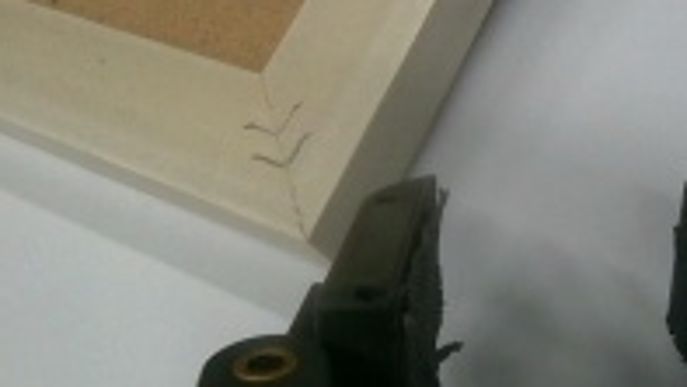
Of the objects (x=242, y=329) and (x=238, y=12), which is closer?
(x=242, y=329)

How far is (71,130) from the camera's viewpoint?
138 mm

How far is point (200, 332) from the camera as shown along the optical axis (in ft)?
0.427

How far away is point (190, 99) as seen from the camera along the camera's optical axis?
13.2 centimetres

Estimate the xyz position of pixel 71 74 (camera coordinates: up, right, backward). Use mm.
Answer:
(21, -47, -145)

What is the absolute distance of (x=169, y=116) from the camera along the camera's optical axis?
0.132 m

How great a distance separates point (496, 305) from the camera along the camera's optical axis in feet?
0.379

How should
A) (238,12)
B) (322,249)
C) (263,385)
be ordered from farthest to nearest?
(238,12)
(322,249)
(263,385)

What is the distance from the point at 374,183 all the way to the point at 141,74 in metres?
0.046

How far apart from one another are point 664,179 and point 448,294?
0.132 feet

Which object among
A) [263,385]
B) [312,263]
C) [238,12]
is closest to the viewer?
[263,385]

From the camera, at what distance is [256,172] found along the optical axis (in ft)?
0.393

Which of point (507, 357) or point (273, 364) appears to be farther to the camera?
point (507, 357)

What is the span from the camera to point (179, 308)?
0.134 meters

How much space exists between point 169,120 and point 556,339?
7.2cm

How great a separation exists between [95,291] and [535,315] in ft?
0.253

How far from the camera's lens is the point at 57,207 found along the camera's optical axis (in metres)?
0.155

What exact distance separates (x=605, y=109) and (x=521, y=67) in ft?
0.061

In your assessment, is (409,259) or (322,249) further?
(322,249)

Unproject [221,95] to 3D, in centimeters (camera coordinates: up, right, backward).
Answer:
(1.6, -1.9, -13.0)

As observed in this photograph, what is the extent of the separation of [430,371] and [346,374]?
14mm

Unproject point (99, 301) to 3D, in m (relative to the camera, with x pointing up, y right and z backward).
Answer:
(-0.019, -0.041, -0.140)

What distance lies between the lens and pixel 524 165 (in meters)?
0.127
